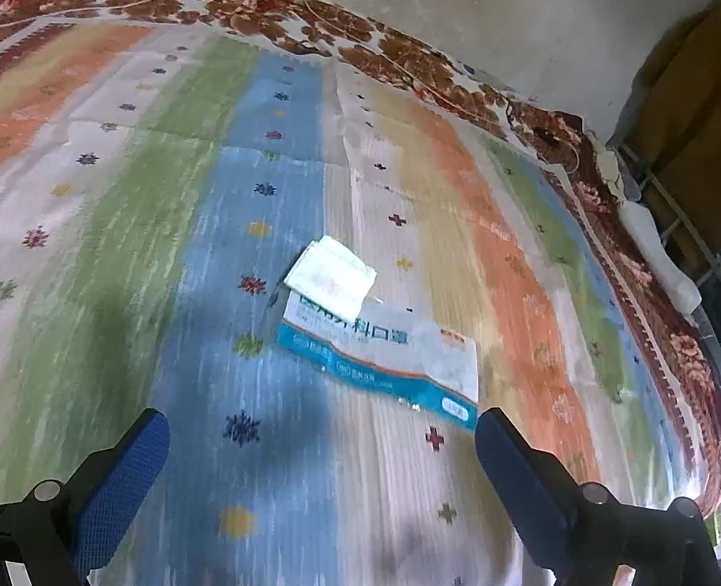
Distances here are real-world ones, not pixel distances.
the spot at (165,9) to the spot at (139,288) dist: 0.770 metres
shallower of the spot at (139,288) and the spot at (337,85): the spot at (139,288)
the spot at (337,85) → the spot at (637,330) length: 0.714 metres
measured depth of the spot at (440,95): 0.839 metres
